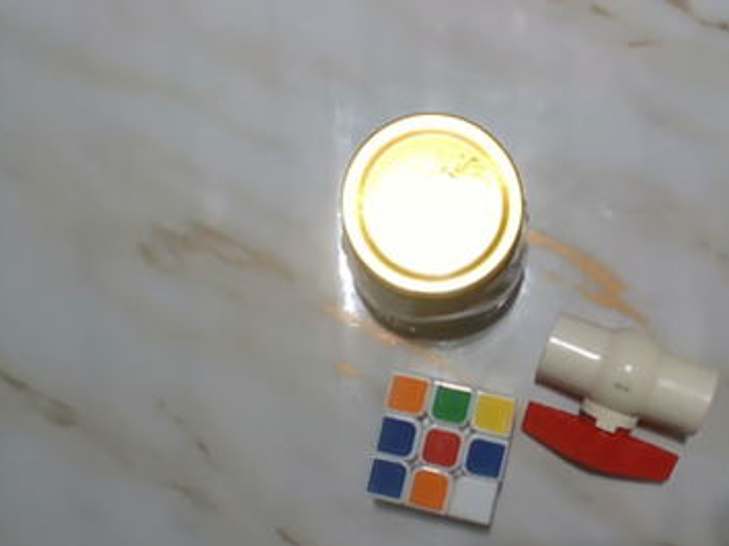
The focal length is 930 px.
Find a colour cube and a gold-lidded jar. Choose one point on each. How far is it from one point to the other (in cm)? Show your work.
Colour cube: pixel (444, 430), depth ≈ 38.6 cm
Gold-lidded jar: pixel (432, 183), depth ≈ 35.7 cm
Gap in the image plane ≈ 9.7 cm
Depth gap = 38.6 − 35.7 = 2.9 cm
Straight-line distance = √(gap in the image plane² + depth gap²) = √(9.7² + 2.9²) = 10.1 cm
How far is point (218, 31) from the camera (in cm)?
44.8
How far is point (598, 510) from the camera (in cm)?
44.1
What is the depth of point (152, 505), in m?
0.439
